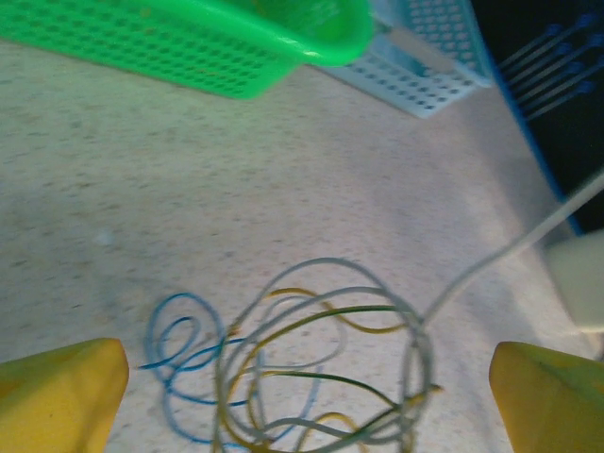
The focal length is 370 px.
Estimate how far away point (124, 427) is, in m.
0.175
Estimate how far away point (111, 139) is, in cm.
22.2
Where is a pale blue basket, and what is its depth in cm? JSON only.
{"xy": [387, 73], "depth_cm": 35.8}
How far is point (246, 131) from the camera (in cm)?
28.2
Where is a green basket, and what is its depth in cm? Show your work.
Pixel: (227, 47)
Endpoints: (49, 49), (363, 49)
Size in the image = 363 - 49 = 314 px
Physical size ≈ 18.7 cm
Depth = focal length * physical size / size in the image = 370 * 18.7 / 314 = 22.0 cm
